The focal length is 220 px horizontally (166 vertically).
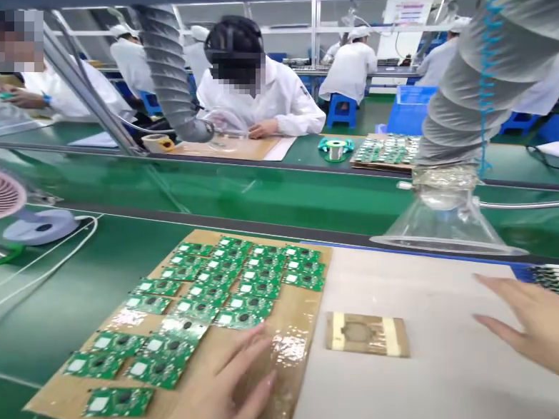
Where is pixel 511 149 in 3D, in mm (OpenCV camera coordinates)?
(906, -312, 775)

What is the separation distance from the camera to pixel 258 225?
48.3cm

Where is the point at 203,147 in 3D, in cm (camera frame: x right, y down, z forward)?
(-28.5, -31.8, 92.0)

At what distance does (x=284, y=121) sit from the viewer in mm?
954

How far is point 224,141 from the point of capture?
3.076 ft

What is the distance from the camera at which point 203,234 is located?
0.49m

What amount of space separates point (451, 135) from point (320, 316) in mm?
366

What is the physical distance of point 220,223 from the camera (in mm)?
498

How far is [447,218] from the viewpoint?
1.019 ft

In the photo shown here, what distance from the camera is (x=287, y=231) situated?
46.3 cm

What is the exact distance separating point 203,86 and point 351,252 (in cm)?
113.0

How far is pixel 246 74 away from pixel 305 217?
0.74m

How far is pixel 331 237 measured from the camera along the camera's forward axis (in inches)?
17.33

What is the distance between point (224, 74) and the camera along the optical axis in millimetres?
861

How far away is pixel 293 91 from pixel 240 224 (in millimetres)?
826

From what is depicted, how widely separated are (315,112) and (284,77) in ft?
0.66

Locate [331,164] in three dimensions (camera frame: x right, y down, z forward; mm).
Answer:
(190, -217, 798)
